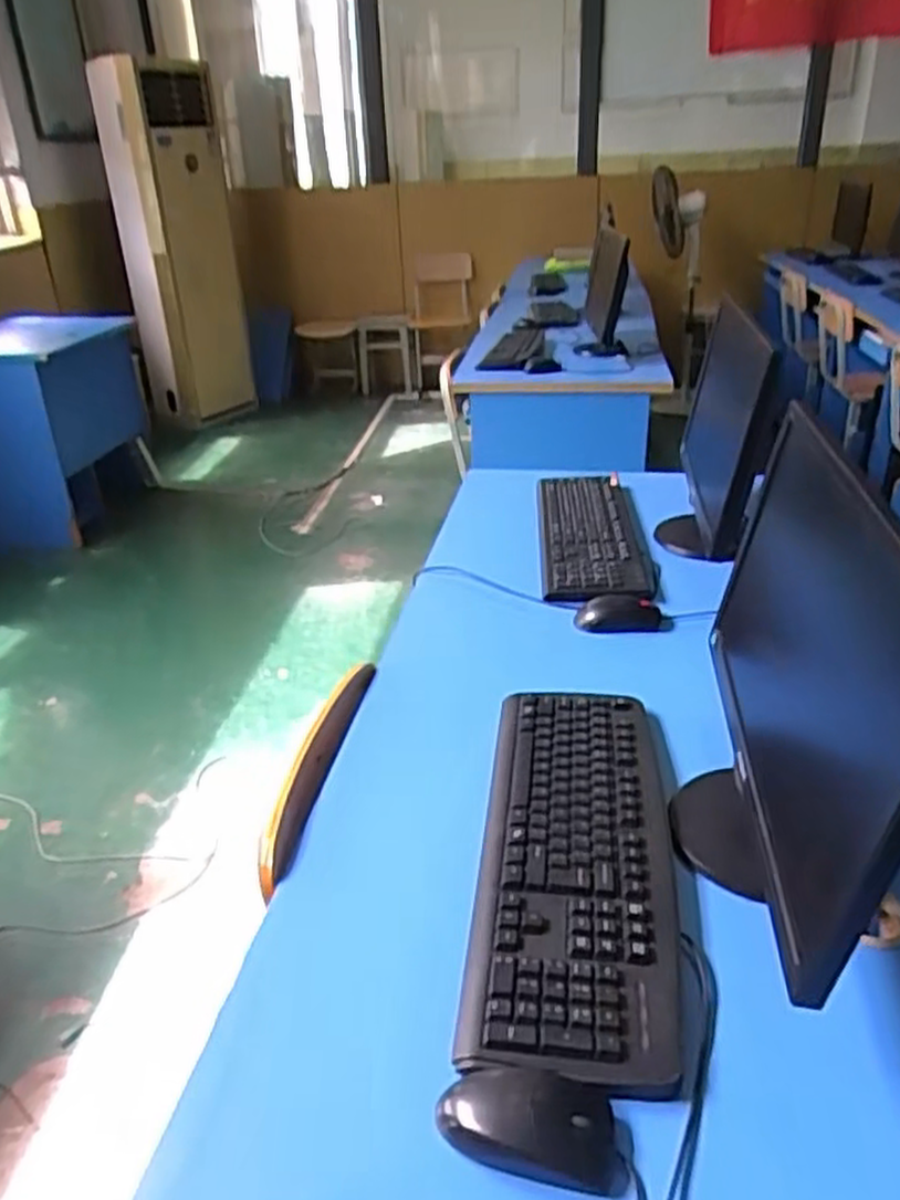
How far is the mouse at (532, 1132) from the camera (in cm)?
54.4
